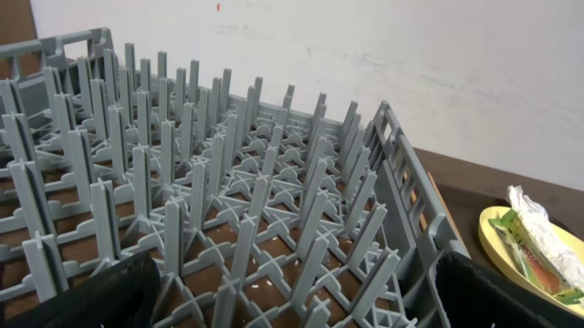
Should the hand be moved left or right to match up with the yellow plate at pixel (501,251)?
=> right
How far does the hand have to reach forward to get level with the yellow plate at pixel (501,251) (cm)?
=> 21.6
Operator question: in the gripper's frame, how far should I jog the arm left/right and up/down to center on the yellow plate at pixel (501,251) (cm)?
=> right by 26.3; down by 19.1
